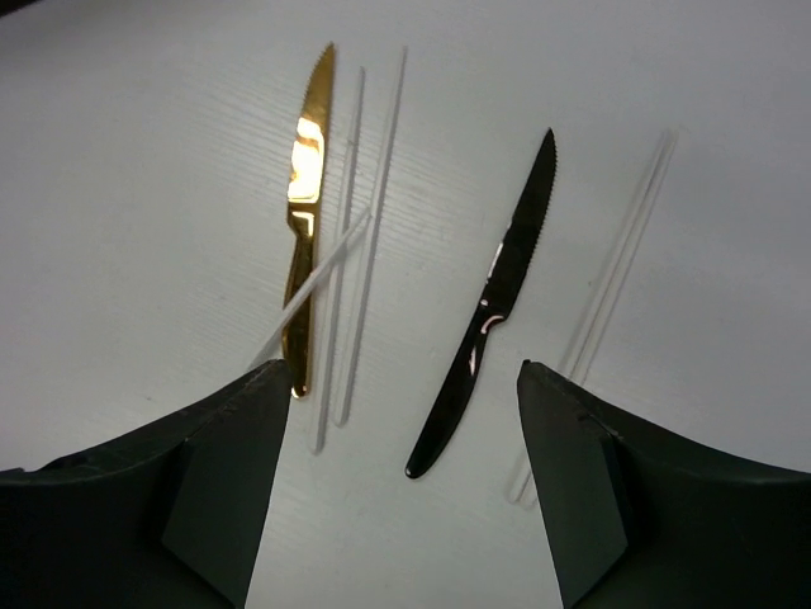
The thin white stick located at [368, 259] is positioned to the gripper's left.
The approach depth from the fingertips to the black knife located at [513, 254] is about 127 mm.
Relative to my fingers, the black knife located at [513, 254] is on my right.
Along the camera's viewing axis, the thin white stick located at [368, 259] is 291 mm out.
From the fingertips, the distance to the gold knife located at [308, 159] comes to 196 mm.
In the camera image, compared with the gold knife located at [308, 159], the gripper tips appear lower.
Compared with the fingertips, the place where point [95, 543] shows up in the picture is lower.
